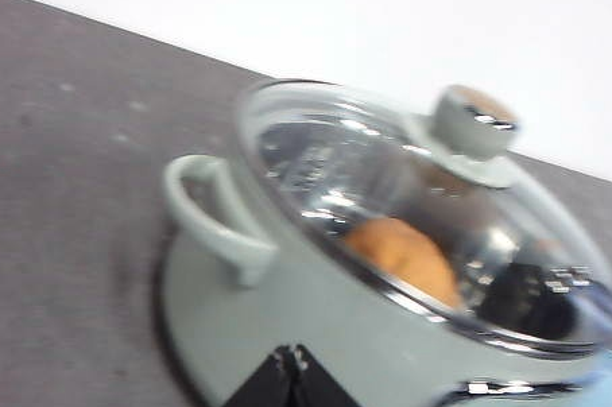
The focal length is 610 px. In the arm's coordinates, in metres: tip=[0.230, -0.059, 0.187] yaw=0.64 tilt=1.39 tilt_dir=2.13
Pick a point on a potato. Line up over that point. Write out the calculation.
Potato: at (402, 259)
Where the gripper would land: below the picture
Gap right in the picture ~ 0.099 m
Gap up in the picture ~ 0.195 m
Picture right, in the arm's axes = (cos(yaw), sin(yaw)) = (cos(0.64), sin(0.64)) = (0.802, 0.597)
Picture up, in the arm's axes = (-sin(yaw), cos(yaw)) = (-0.597, 0.802)
Move = gap right * picture right + gap up * picture up = 0.099 * (0.802, 0.597) + 0.195 * (-0.597, 0.802) = (-0.037, 0.215) m
Target = tip + move = (0.230, -0.059) + (-0.037, 0.215) = (0.193, 0.156) m
Length of the move = sqrt((-0.037)**2 + 0.215**2) = 0.218 m
Lined up before moving (within 0.02 m)? 0.218 >= 0.02, so no
